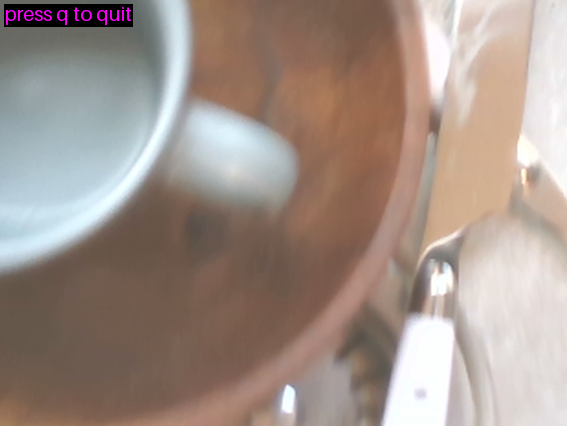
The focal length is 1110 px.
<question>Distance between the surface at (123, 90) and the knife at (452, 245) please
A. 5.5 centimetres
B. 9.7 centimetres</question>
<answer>B</answer>
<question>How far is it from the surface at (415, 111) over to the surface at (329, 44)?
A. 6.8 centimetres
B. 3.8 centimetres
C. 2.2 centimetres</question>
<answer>B</answer>
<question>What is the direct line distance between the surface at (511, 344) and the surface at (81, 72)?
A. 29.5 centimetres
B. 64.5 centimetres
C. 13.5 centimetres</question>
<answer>C</answer>
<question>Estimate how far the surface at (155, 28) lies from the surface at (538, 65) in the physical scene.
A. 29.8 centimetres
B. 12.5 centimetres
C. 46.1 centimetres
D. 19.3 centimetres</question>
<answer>B</answer>
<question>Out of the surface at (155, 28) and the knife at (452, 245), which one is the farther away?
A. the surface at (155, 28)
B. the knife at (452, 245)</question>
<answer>B</answer>
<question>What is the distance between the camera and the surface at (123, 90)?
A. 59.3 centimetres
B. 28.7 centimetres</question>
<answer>B</answer>
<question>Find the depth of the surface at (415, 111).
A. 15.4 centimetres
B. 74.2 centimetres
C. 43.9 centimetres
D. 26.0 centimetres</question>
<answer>D</answer>
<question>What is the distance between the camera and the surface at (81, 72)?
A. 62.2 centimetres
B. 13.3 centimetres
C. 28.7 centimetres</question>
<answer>C</answer>
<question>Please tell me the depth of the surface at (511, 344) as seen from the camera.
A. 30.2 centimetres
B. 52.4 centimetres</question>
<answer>A</answer>
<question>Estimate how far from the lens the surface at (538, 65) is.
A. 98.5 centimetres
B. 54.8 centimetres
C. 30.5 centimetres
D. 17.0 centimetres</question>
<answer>C</answer>
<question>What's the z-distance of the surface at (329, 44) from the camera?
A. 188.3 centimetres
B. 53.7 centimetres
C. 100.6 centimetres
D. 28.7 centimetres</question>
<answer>D</answer>
